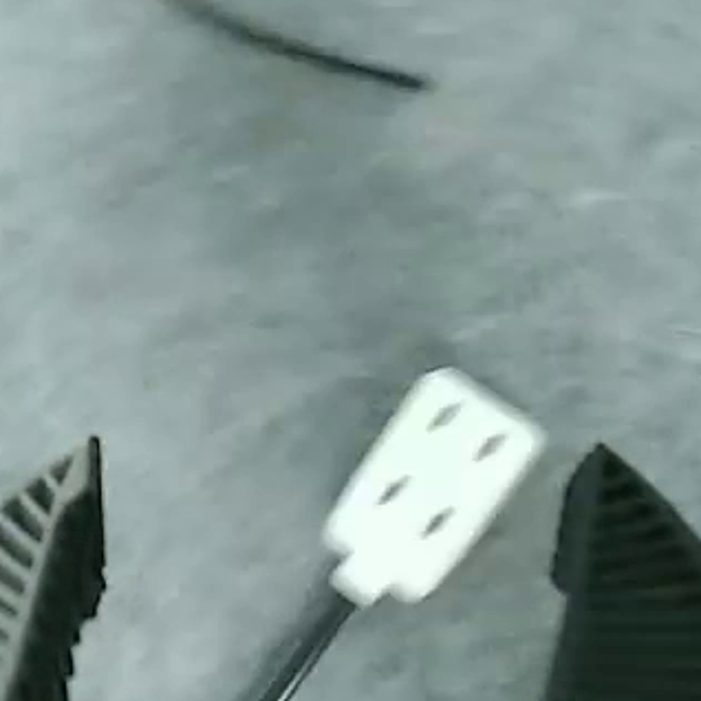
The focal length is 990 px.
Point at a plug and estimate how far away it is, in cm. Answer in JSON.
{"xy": [457, 448], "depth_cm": 23.5}
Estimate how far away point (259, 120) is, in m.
0.28
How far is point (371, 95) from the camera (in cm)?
26.8
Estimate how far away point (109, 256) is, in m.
0.28
